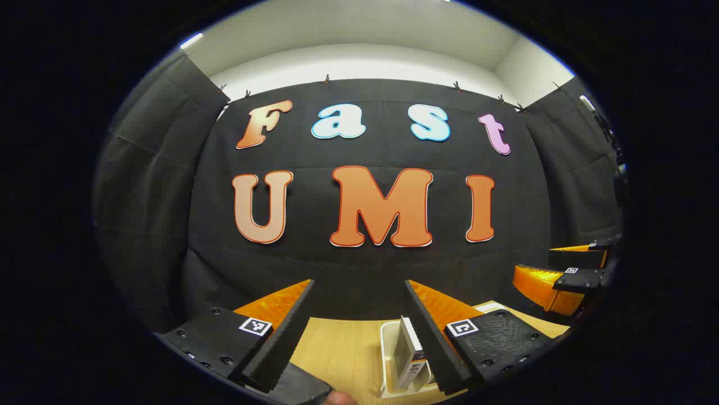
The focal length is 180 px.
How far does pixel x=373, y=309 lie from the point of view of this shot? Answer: 64.2 cm
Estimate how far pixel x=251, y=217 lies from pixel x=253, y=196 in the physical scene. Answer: 9.9 cm
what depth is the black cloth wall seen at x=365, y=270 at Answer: 64.4 cm
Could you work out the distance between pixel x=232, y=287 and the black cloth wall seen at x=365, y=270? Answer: 65.3 cm
